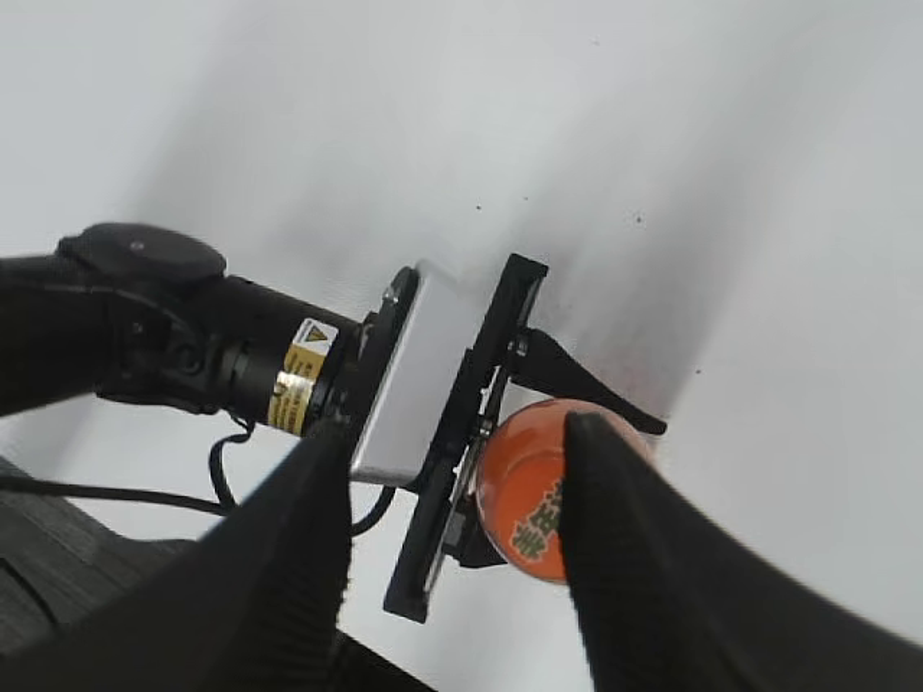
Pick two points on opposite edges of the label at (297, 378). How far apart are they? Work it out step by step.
Real size ~ 4.7 cm
Endpoints: (279, 429), (319, 322)
Apparent size = sqrt((319 - 279)**2 + (429 - 322)**2) = 114 px
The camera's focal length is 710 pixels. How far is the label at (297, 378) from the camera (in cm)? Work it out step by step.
Distance = focal length * real size / apparent size = 710 * 4.7 / 114 = 29.3 cm
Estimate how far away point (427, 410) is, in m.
0.22
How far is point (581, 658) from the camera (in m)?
0.40
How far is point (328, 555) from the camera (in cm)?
10.1
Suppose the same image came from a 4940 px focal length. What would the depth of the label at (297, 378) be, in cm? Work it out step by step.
Distance = focal length * real size / apparent size = 4940 * 4.7 / 114 = 203.7 cm
